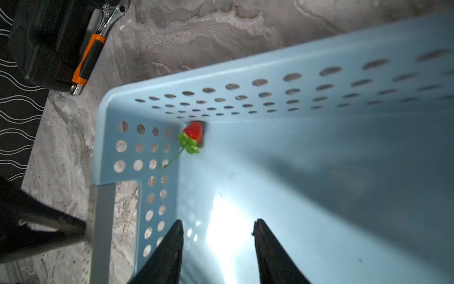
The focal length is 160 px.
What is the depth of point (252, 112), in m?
0.13
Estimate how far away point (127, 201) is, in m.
0.21
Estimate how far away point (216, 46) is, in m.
0.17
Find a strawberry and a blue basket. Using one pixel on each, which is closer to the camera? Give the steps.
Strawberry: at (191, 135), depth ≈ 15.7 cm
Blue basket: at (327, 154), depth ≈ 12.2 cm
Depths: 12.2 < 15.7
Answer: blue basket
